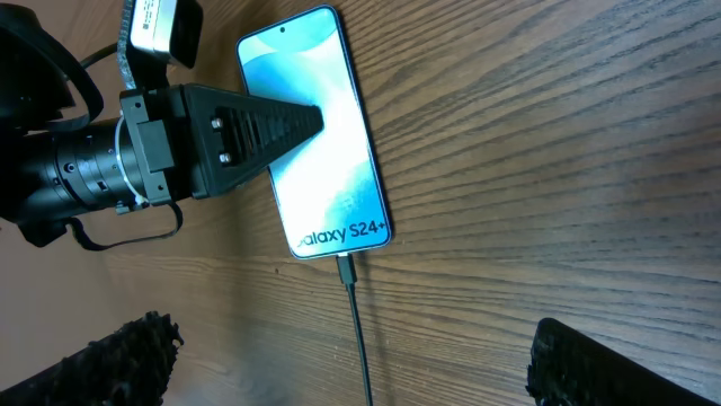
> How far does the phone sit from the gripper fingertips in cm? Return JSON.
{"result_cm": 20.1}
